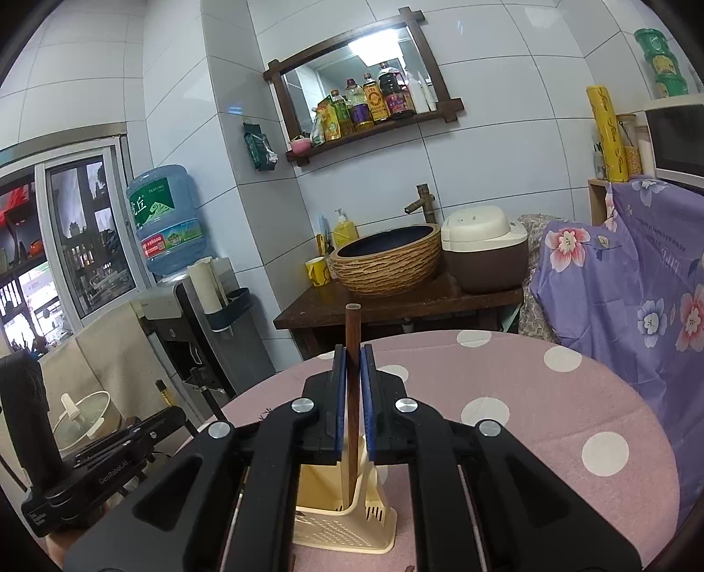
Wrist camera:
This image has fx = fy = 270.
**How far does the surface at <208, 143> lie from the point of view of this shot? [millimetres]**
Close to 792 mm.

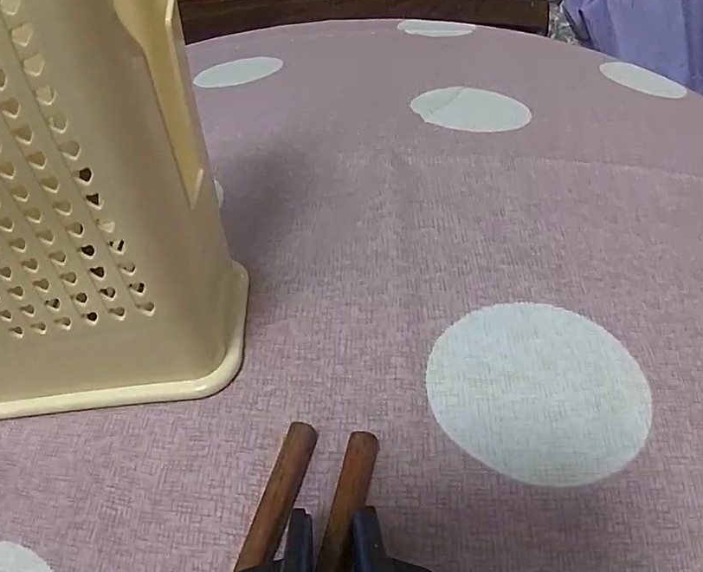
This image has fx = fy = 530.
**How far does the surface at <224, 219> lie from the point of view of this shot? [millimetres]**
Close to 231 mm.

